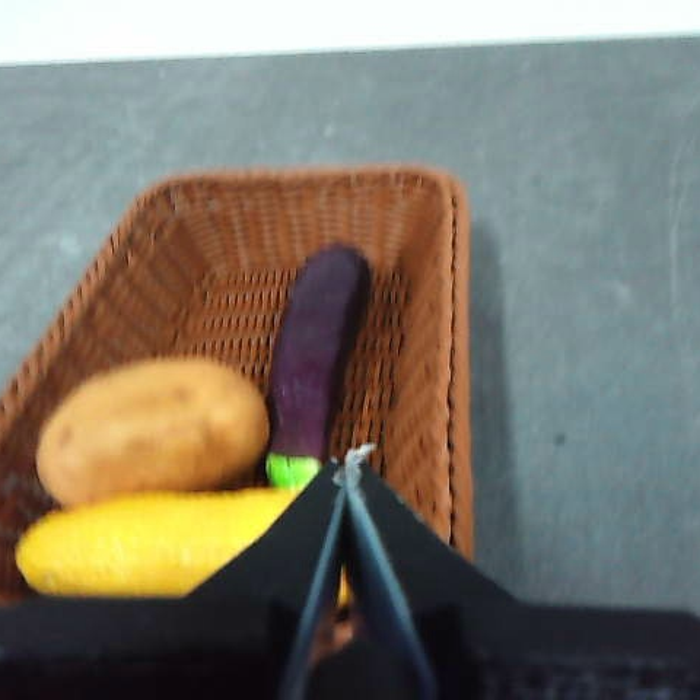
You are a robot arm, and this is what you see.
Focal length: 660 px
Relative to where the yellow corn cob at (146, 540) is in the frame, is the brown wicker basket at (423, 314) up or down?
up
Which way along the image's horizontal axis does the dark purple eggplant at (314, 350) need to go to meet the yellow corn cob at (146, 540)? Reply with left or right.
left
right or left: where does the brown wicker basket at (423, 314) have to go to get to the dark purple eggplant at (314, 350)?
left
